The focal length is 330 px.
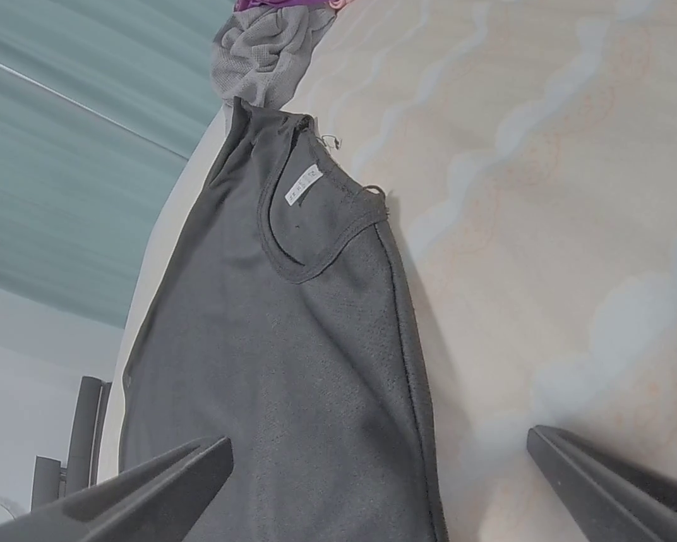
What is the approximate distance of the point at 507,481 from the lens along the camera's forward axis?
7.2 centimetres

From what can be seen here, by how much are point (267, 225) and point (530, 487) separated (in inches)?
9.05

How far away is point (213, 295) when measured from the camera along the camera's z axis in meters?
0.297

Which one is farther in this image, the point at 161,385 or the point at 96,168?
the point at 96,168

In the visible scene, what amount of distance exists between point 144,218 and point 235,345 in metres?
2.033

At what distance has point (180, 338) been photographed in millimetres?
344

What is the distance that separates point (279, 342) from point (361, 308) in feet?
0.218

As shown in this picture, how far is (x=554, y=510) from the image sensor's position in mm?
61

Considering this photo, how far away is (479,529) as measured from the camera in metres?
0.073

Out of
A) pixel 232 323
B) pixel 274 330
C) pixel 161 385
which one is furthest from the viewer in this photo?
pixel 161 385

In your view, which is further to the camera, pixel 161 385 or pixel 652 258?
pixel 161 385

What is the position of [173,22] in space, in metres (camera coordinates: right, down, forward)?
(-0.767, -1.109, 1.191)

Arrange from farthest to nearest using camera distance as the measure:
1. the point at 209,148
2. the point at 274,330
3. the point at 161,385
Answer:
the point at 209,148 → the point at 161,385 → the point at 274,330

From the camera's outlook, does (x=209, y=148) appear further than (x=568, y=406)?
Yes

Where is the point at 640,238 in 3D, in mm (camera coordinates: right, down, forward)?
(76, -9, 63)

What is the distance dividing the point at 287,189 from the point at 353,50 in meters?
0.154

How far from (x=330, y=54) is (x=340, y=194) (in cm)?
23.3

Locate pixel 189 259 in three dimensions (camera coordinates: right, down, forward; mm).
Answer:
(-201, -15, 427)

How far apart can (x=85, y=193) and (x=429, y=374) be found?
224.6cm

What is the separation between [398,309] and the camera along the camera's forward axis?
0.384 ft

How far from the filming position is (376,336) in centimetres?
12.0

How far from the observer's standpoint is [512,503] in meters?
0.069

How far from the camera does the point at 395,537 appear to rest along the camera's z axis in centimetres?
8.2
